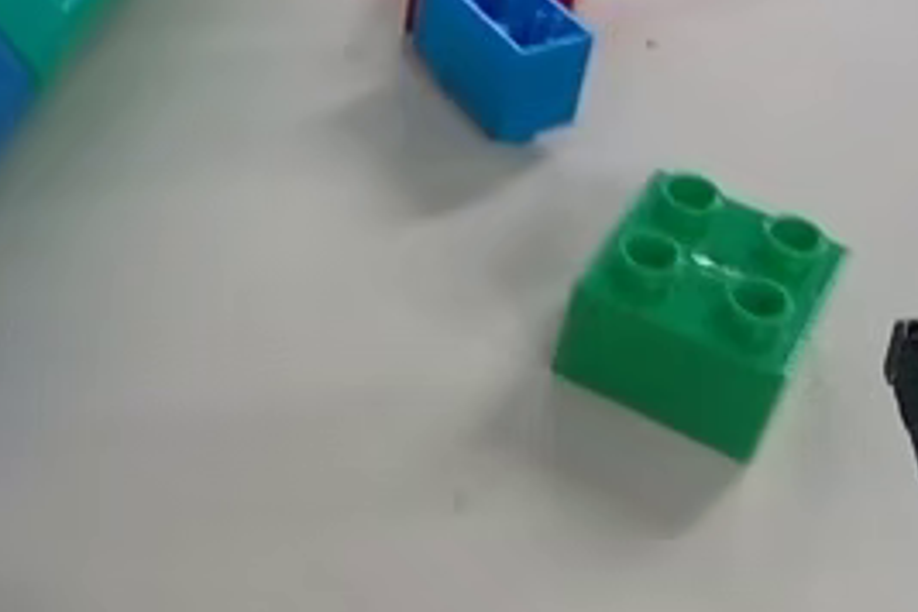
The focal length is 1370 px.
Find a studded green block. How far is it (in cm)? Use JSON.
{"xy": [692, 314], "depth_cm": 19.1}
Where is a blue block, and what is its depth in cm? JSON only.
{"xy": [500, 39], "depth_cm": 23.0}
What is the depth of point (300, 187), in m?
0.232
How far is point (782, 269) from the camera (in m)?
0.197
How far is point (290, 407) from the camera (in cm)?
19.8
